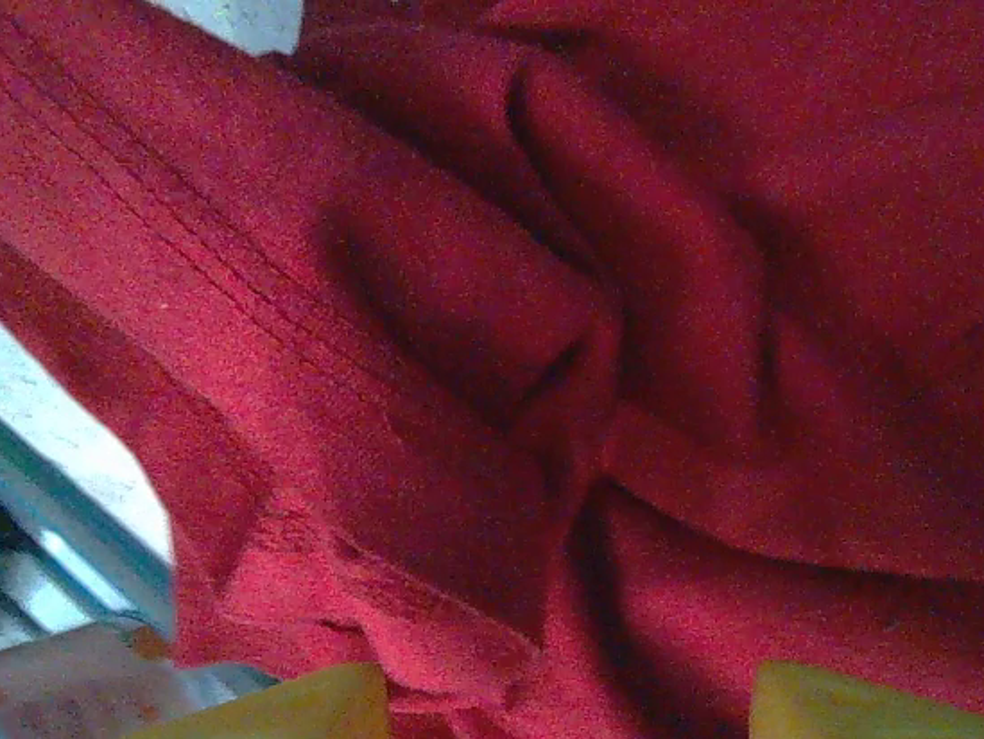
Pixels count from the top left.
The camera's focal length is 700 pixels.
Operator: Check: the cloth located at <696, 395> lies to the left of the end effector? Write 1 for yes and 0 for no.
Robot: 0
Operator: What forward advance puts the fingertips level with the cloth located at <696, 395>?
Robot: approximately 5.0 centimeters
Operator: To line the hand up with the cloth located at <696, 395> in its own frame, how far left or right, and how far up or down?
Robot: right 2.3 centimeters; up 2.2 centimeters
